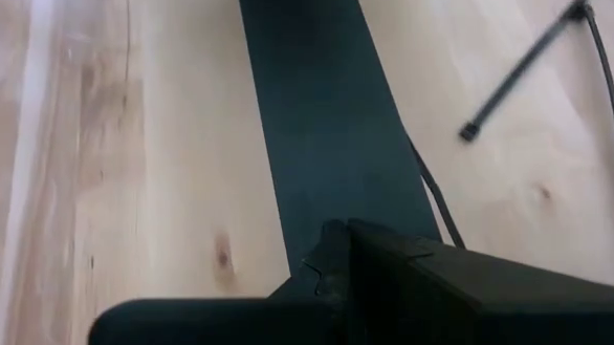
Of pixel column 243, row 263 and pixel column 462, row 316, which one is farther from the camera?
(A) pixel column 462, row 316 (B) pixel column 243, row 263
(B) pixel column 243, row 263
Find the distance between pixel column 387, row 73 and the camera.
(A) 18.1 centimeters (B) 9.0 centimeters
(A) 18.1 centimeters
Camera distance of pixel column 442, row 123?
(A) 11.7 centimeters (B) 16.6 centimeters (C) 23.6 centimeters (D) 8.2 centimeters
(B) 16.6 centimeters
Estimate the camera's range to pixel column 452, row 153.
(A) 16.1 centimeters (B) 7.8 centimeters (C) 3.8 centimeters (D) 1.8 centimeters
(A) 16.1 centimeters
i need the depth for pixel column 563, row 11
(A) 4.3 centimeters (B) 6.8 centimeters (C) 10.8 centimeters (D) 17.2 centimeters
(D) 17.2 centimeters
